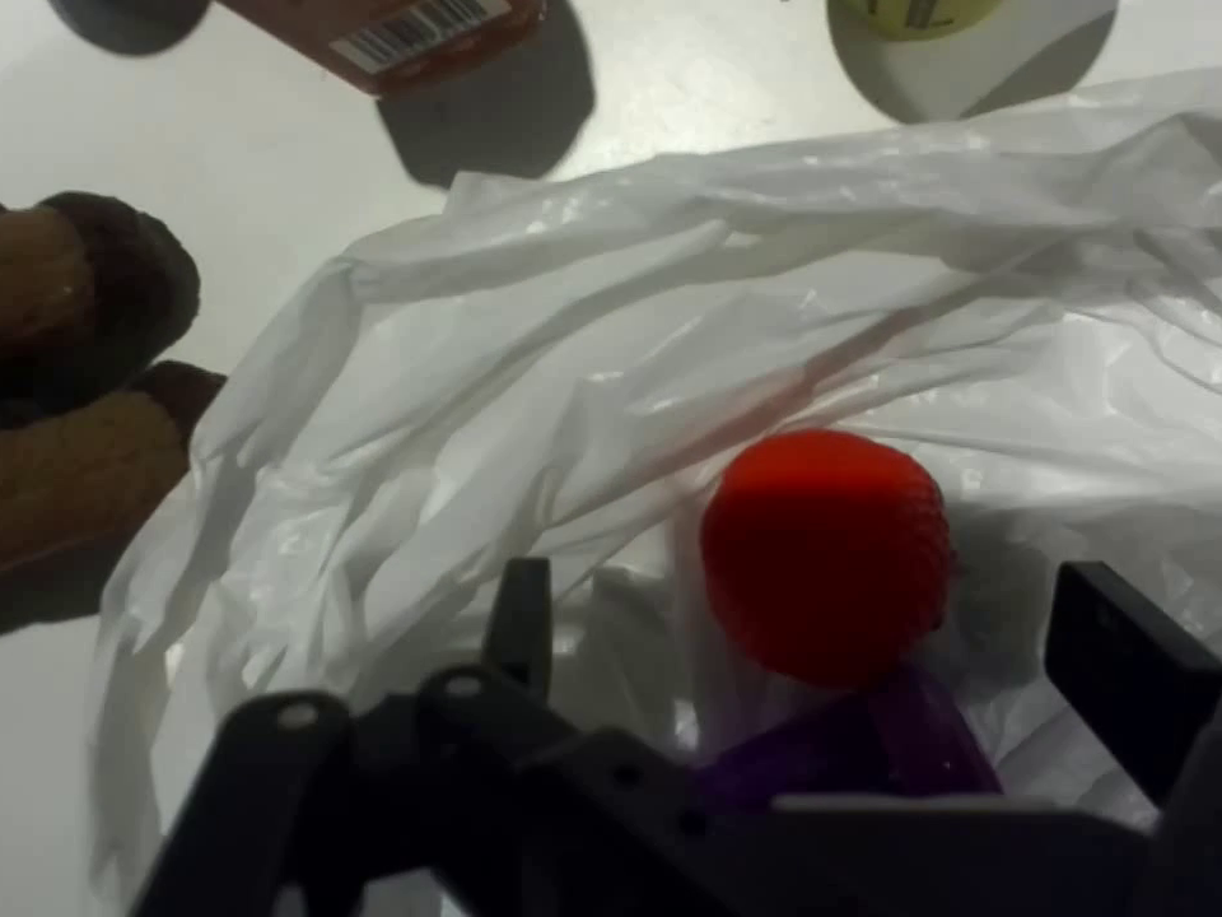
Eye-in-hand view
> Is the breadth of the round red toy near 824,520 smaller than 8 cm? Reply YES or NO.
YES
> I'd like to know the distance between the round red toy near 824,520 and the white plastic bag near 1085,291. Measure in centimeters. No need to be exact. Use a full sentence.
A straight line from the round red toy near 824,520 to the white plastic bag near 1085,291 would be 7 cm long.
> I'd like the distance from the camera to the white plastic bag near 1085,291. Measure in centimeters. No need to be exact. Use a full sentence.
The range from the camera to the white plastic bag near 1085,291 is 17 cm.
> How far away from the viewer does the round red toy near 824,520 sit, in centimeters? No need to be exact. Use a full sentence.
Along the camera's viewing axis, the round red toy near 824,520 is 15 cm out.
